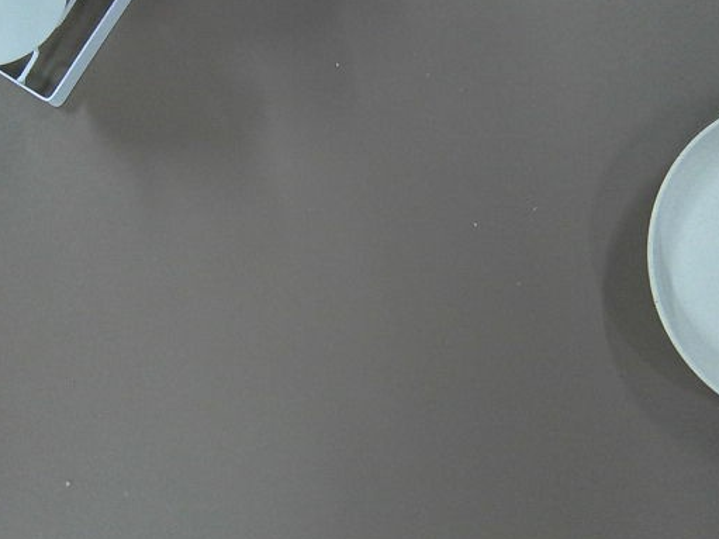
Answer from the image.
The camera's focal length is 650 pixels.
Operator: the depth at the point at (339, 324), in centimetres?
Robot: 41.4 centimetres
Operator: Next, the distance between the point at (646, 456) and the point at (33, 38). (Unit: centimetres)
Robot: 42.5 centimetres
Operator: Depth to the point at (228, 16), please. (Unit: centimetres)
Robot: 42.2 centimetres
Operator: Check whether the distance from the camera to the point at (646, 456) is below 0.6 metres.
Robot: Yes
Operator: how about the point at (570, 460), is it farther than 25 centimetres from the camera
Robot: Yes
